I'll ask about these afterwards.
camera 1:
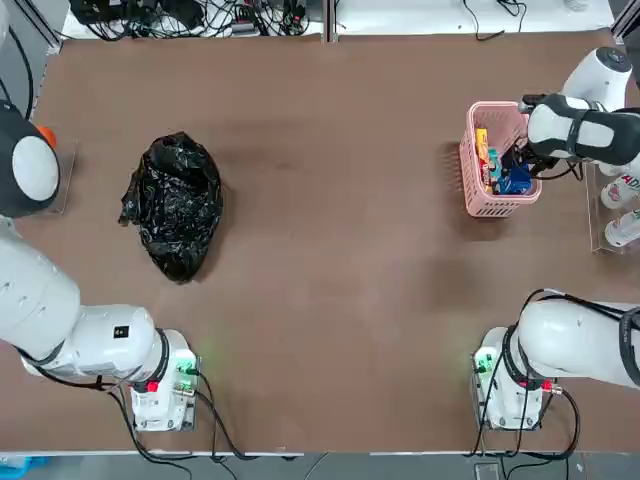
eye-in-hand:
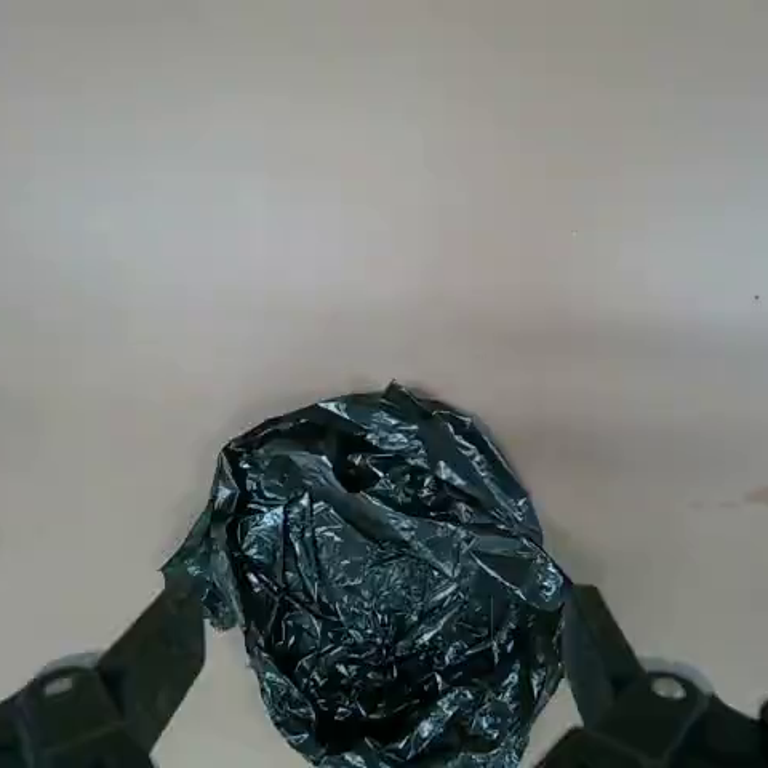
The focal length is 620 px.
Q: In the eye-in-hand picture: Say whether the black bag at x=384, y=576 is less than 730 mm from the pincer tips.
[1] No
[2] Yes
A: 2
